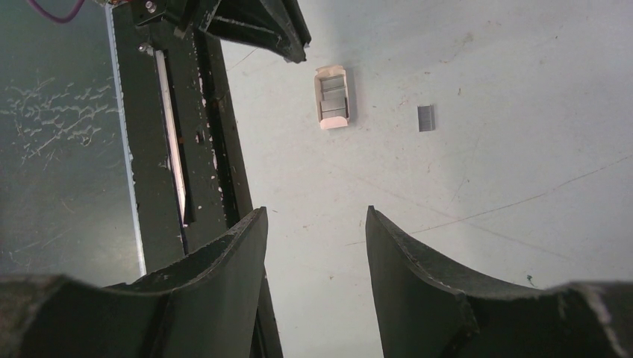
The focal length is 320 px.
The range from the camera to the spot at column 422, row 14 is 33.6 cm.
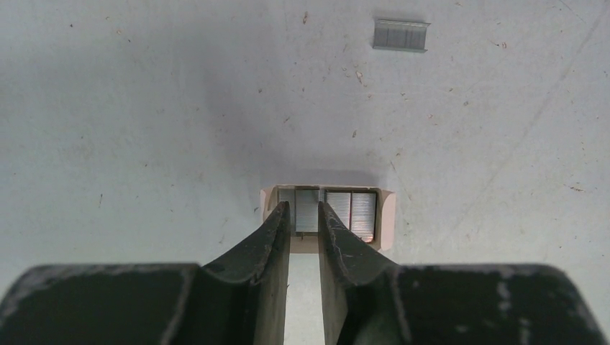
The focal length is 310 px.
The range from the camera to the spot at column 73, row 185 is 16.4 cm.
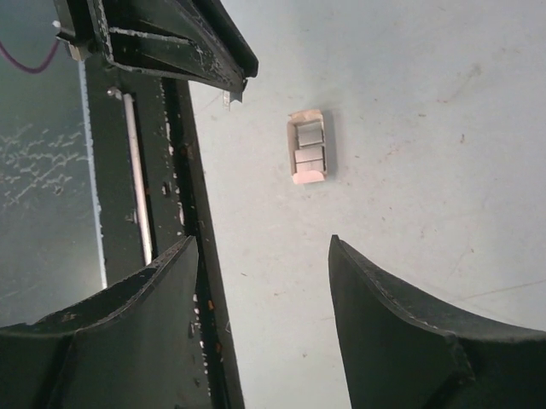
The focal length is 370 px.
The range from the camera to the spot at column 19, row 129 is 52.9 cm.
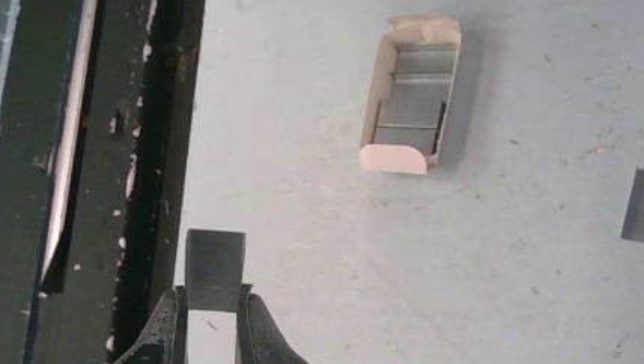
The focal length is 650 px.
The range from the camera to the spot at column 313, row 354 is 27.9 cm.
